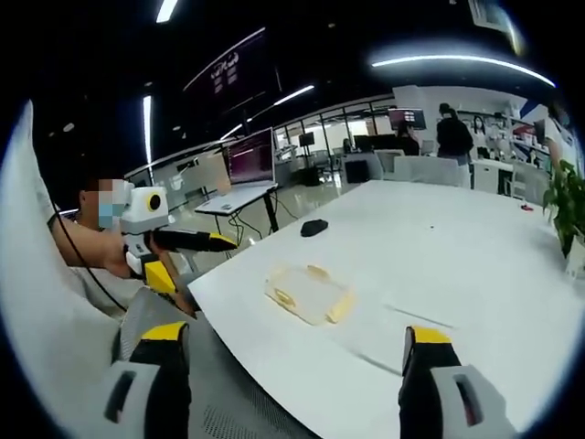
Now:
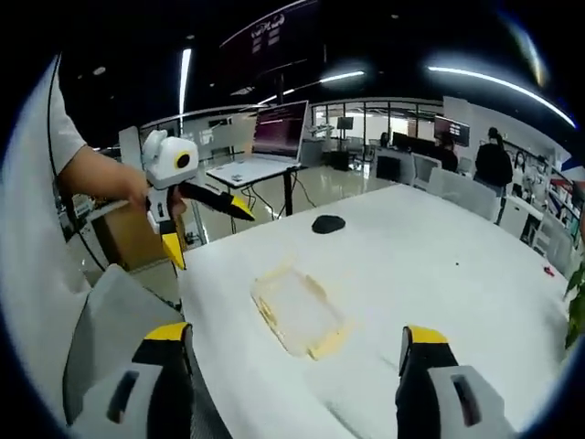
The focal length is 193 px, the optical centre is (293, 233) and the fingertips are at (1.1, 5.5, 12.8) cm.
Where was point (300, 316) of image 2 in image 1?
[312, 296]
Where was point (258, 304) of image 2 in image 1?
[274, 297]
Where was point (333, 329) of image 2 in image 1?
[342, 297]
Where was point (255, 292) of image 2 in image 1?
[268, 290]
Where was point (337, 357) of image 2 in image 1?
[351, 316]
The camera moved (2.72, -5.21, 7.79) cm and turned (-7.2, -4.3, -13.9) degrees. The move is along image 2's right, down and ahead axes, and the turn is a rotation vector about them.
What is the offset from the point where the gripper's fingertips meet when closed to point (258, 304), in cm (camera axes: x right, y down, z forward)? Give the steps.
Match in image 1: (274, 297)
Lens distortion: small
Without the rotation = (274, 297) rotated by (7.2, 4.3, 13.9) degrees = (277, 266)
Parallax in y = 266 - 304 = -38 px
Pixels from centre = 266 - 233 = 33 px
Depth = (focal length * move down - pixels from centre * move ahead) / parallax = (193 * (-5.21) - 33 * 7.79) / (-38) = (-1005.53 - 257.07) / (-38) = -1262.6 / (-38) = 33.2 cm
Right of the camera ~ -6.5 cm
Down from the camera ~ 13.0 cm
Offset = (right, down, depth) - fingertips = (-6.5, 13.0, 33.2) - (1.1, 5.5, 12.8) = (-7.6, 7.5, 20.4) cm
Is that point where the fingertips would close? no
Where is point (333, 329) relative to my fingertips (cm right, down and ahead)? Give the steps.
Match in image 1: (342, 297)
Lens distortion: too large to triangulate
Depth by eye ~ 27.7 cm
Right of the camera ~ 6.3 cm
Down from the camera ~ 15.5 cm
Offset = (right, down, depth) - fingertips = (6.3, 15.5, 27.7) - (1.1, 5.5, 12.8) = (5.2, 10.0, 14.9) cm
Is that point where the fingertips would close? no
